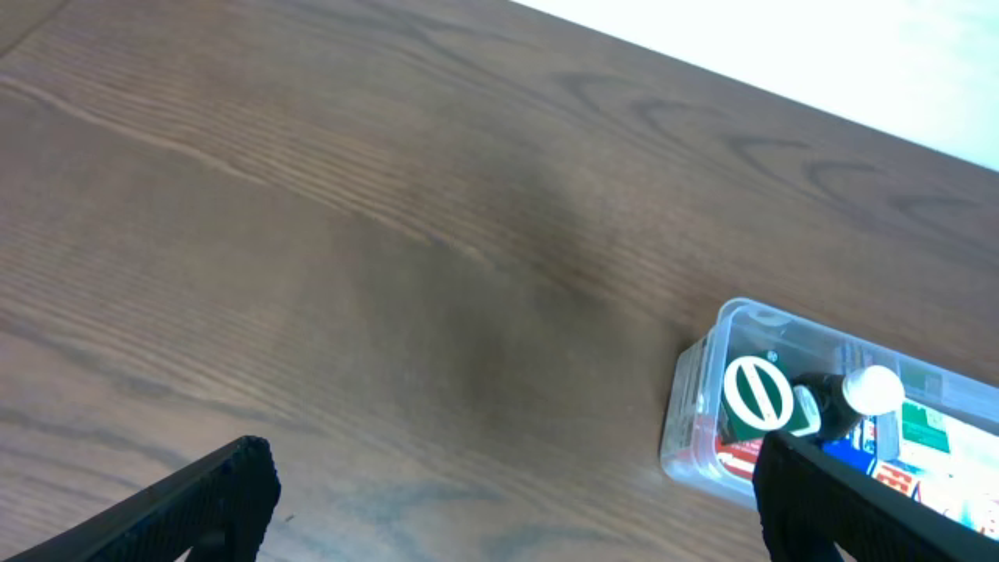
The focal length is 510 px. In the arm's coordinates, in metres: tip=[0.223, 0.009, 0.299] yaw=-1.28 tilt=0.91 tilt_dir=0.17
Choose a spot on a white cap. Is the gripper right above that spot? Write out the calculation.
White cap: pixel (871, 384)
Going straight down, the gripper lands at: (434, 504)
Offset right in the picture ≈ 0.278 m
Offset up in the picture ≈ 0.072 m
Picture right, in the arm's axes = (cos(yaw), sin(yaw)) = (cos(-1.28), sin(-1.28)) = (0.287, -0.958)
Picture up, in the arm's axes = (-sin(yaw), cos(yaw)) = (0.958, 0.287)
Move = offset right × picture right + offset up × picture up = 0.278 × (0.287, -0.958) + 0.072 × (0.958, 0.287) = (0.149, -0.246) m
New position = tip + move = (0.223, 0.009) + (0.149, -0.246) = (0.372, -0.237) m
Length of the move = √(0.149² + (-0.246)²) = 0.288 m
Lined up (within 0.02 m)? 0.288 ≥ 0.02, so no
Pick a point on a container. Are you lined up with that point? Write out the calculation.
Container: pixel (757, 330)
Going straight down, the gripper lands at: (434, 504)
Offset right in the picture ≈ 0.230 m
Offset up in the picture ≈ 0.120 m
Picture right, in the arm's axes = (cos(yaw), sin(yaw)) = (cos(-1.28), sin(-1.28)) = (0.287, -0.958)
Picture up, in the arm's axes = (-sin(yaw), cos(yaw)) = (0.958, 0.287)
Move = offset right × picture right + offset up × picture up = 0.230 × (0.287, -0.958) + 0.120 × (0.958, 0.287) = (0.181, -0.186) m
New position = tip + move = (0.223, 0.009) + (0.181, -0.186) = (0.404, -0.177) m
Length of the move = √(0.181² + (-0.186)²) = 0.260 m
Lined up (within 0.02 m)? 0.260 ≥ 0.02, so no
